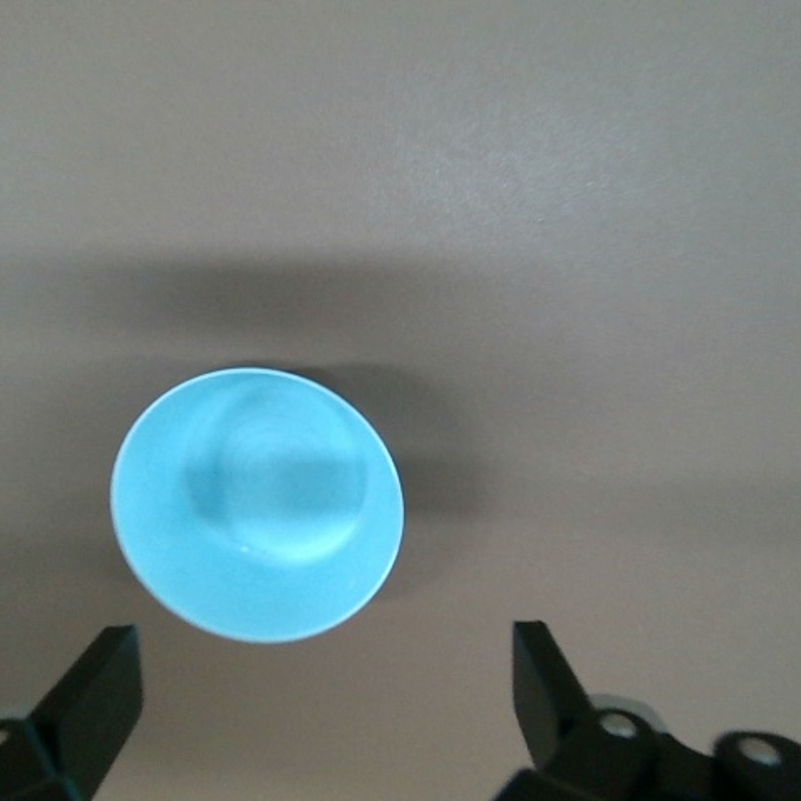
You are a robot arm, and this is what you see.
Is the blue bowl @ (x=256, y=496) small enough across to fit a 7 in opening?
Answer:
yes
